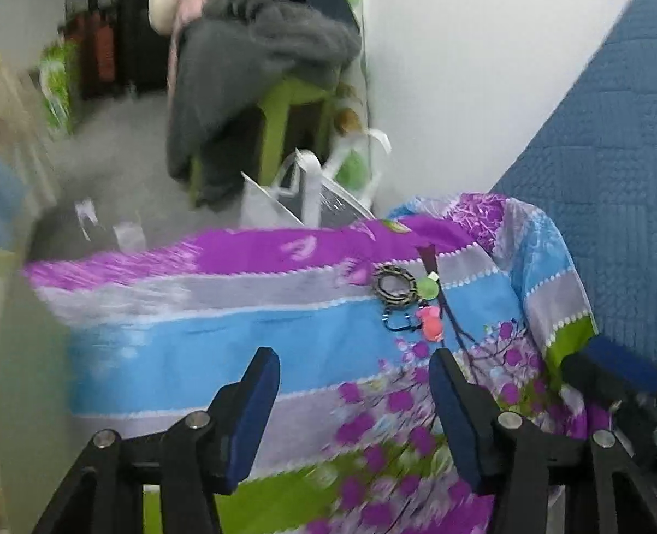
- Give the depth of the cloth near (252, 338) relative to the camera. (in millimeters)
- Roughly 257 mm from the viewpoint.
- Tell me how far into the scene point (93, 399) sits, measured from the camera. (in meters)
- Its depth is about 0.193 m.
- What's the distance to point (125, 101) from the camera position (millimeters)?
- It's 1161 mm away.
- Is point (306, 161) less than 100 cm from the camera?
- yes
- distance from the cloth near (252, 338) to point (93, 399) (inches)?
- roughly 5.6 in
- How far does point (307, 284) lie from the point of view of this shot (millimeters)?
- Roughly 306 mm from the viewpoint.
